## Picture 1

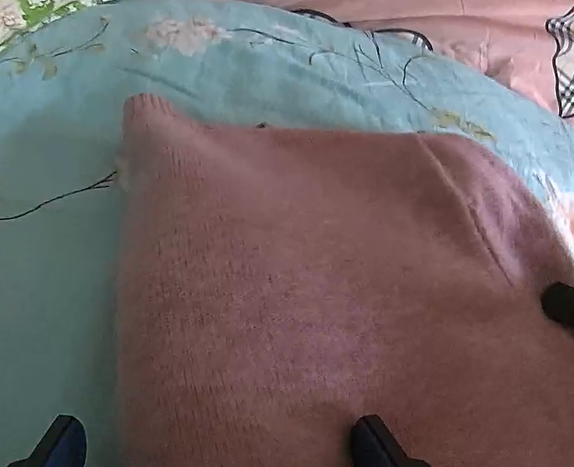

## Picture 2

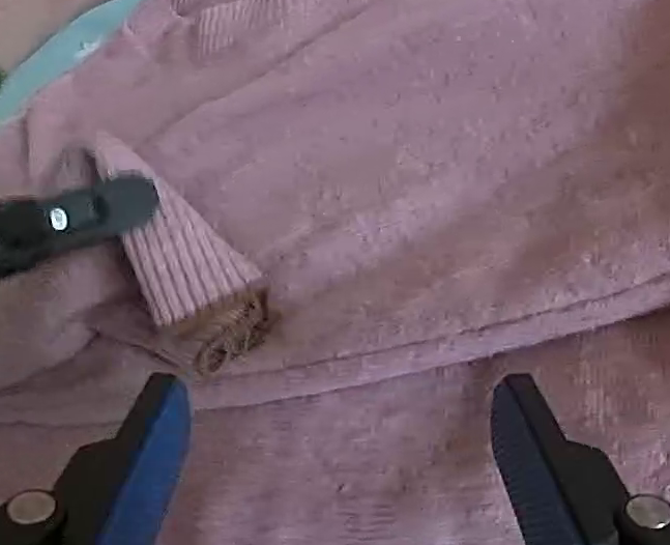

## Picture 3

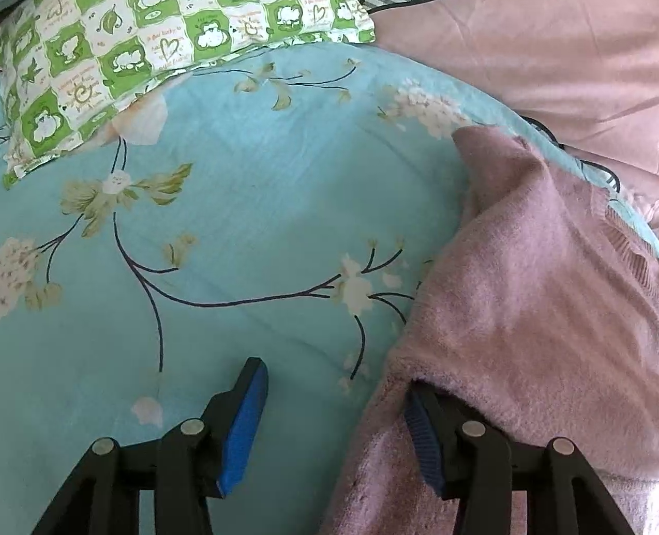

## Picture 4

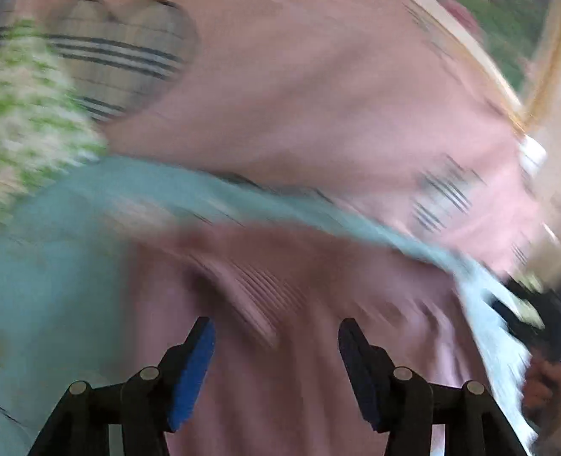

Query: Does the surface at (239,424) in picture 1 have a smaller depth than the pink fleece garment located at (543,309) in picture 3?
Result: Yes.
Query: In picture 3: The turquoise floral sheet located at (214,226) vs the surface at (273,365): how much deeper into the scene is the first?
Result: 0.029 meters.
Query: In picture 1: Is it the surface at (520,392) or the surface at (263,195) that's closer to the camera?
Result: The surface at (520,392).
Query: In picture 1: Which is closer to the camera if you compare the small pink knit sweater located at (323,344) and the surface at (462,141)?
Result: The small pink knit sweater located at (323,344).
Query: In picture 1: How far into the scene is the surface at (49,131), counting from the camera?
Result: 0.238 meters.
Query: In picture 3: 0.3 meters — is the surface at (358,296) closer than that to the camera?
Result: Yes.
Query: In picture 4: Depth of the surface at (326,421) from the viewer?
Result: 0.176 meters.
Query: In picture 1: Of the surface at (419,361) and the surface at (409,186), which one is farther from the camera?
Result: The surface at (409,186).
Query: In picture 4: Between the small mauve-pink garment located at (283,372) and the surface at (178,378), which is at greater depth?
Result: The small mauve-pink garment located at (283,372).
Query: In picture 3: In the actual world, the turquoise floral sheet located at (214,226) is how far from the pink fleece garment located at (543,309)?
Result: 0.177 meters.
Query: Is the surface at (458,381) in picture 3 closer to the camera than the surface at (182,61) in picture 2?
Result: Yes.
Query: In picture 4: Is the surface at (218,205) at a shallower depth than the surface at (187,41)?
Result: No.
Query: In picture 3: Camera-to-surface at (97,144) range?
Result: 0.170 meters.
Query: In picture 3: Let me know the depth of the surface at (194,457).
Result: 0.064 meters.
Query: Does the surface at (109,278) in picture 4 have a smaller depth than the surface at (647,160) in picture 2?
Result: No.
